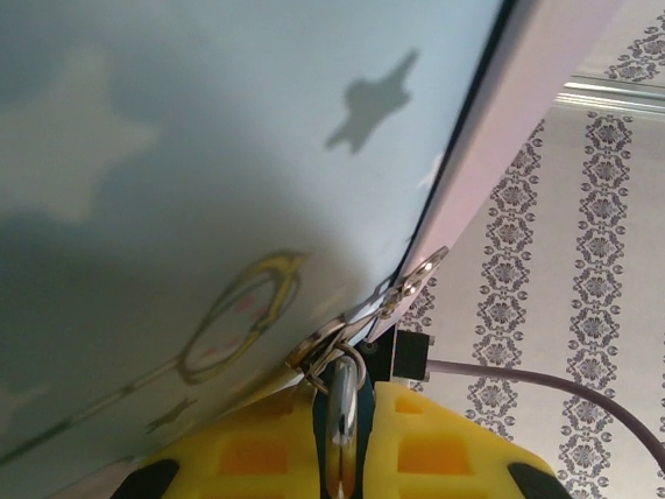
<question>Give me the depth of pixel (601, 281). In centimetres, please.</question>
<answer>Approx. 66.7 centimetres</answer>
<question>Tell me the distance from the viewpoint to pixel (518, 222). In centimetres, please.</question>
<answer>Approx. 68.8 centimetres</answer>
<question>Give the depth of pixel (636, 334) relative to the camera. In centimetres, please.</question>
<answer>Approx. 65.3 centimetres</answer>
